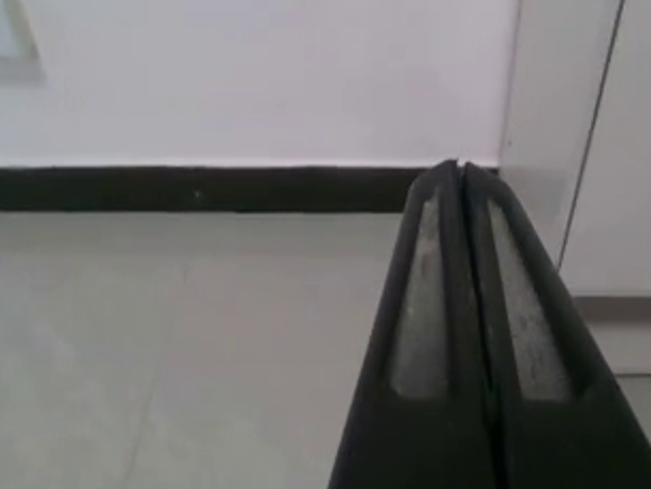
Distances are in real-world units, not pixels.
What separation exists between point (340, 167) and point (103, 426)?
0.31 meters

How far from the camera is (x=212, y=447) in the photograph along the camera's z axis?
55.4 cm

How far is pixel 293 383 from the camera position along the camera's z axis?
1.937ft

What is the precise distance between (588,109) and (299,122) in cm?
32.3

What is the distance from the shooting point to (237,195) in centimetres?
70.8

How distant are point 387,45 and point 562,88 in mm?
201

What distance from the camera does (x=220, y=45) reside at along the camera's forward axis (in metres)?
0.61

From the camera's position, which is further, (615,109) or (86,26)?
(86,26)

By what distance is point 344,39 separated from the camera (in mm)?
604

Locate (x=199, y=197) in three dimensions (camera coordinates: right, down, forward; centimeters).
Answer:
(-12.4, -4.8, 71.1)

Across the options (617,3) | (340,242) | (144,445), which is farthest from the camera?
(340,242)

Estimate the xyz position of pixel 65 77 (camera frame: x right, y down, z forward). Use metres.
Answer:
(-0.231, -0.150, 0.642)

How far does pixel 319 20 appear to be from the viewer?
59.4 centimetres

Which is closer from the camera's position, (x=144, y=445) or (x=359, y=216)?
(x=144, y=445)

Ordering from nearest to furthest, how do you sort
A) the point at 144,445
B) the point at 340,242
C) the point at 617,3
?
the point at 617,3 < the point at 144,445 < the point at 340,242

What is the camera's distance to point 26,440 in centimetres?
57.0

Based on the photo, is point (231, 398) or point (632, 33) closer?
point (632, 33)

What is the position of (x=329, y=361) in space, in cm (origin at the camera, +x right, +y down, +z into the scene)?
(0.5, 10.0, 60.3)

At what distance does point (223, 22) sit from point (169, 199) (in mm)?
197

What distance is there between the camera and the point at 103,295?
0.67 m

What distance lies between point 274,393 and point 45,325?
219 mm

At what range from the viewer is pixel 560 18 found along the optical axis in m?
0.44

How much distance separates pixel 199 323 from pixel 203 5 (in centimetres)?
27.6
